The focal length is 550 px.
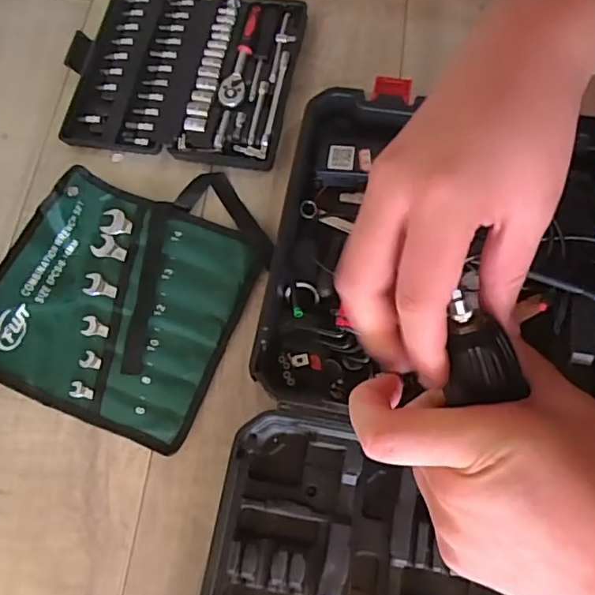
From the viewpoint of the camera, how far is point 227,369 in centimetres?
54.2

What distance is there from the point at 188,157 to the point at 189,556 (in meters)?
0.393

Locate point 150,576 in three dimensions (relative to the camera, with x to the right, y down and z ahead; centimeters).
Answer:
(-12.7, 24.0, 50.3)

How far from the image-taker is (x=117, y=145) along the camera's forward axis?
616 mm

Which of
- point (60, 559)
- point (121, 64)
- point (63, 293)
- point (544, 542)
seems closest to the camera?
point (544, 542)

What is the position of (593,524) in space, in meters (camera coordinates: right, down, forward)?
(0.110, 0.084, 0.207)

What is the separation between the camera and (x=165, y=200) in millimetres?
609

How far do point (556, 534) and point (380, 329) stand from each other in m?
0.102

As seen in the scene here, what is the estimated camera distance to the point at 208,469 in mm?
520

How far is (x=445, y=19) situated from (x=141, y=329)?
50.1cm

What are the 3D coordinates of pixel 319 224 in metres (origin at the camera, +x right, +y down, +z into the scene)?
(0.023, -0.075, 0.550)

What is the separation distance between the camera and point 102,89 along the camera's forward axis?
2.083 ft

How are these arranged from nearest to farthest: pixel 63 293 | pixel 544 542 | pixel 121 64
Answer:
pixel 544 542 → pixel 63 293 → pixel 121 64

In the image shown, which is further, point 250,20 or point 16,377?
point 250,20

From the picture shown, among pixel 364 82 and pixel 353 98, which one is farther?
pixel 364 82

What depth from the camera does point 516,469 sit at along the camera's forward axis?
215 millimetres

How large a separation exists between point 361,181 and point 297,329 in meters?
0.165

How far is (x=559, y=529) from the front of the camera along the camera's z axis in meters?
0.211

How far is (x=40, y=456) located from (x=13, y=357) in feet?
0.320

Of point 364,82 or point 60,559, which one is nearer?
point 60,559

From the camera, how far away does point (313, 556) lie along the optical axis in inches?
18.89

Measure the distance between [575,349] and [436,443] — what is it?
337 millimetres

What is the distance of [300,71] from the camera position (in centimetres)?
62.5
